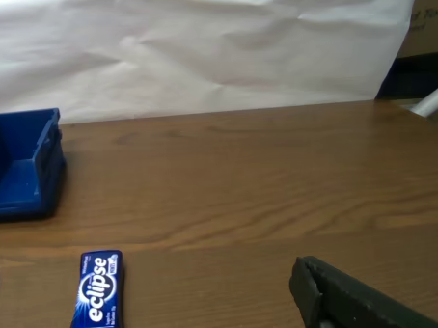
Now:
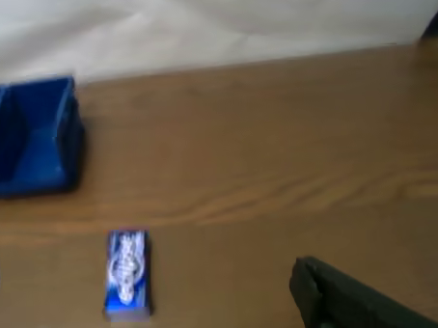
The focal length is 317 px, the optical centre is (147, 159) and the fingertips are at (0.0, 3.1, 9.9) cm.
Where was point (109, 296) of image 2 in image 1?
[77, 317]
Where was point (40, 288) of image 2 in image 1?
[3, 313]
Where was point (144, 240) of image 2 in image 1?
[117, 261]
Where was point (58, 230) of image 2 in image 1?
[30, 254]
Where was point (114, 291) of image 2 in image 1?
[83, 311]
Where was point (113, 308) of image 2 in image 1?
out of view
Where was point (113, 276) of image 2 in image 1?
[83, 296]
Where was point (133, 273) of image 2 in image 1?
[105, 293]
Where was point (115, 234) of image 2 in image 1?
[88, 255]
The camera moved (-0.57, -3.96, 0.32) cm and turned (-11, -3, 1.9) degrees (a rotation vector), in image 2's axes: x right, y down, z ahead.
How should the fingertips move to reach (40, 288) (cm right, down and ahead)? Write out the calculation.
Match in image 1: (3, 313)
Lens distortion: small
Corrected for the turn = (3, 313) rotated by (11, 3, -1.9) degrees = (35, 245)
Disparity in y = 245 - 288 = -43 px
Pixels from centre = 245 - 159 = 86 px
Depth = (focal length · move down - pixels from centre · move ahead) / disparity = (317 · (-3.96) - 86 · 0.32) / (-43) = (-1255.32 - 27.52) / (-43) = -1282.84 / (-43) = 29.8 cm
Right of the camera ≈ -10.2 cm
Down from the camera ≈ 12.3 cm
From the fingertips = (right, down, depth) - fingertips = (-10.2, 12.3, 29.8) - (0.0, 3.1, 9.9) = (-10.2, 9.2, 19.9) cm
Between the fingers? no
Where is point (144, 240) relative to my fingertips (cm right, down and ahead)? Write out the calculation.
Match in image 1: (117, 261)
Lens distortion: small
Corrected for the turn = (117, 261) rotated by (11, 3, -1.9) degrees = (137, 197)
Disparity in y = 197 - 240 = -43 px
Pixels from centre = 197 - 159 = 38 px
Depth = (focal length · move down - pixels from centre · move ahead) / disparity = (317 · (-3.96) - 38 · 0.32) / (-43) = (-1255.32 - 12.16) / (-43) = -1267.48 / (-43) = 29.5 cm
Right of the camera = (x - centre x) · depth / focal length = (144 - 147) · 29.5 / 317 = -0.3 cm
Down from the camera = (y - centre y) · depth / focal length = (240 - 159) · 29.5 / 317 = 7.5 cm
From the fingertips = (right, down, depth) - fingertips = (-0.3, 7.5, 29.5) - (0.0, 3.1, 9.9) = (-0.3, 4.4, 19.6) cm
Between the fingers? no
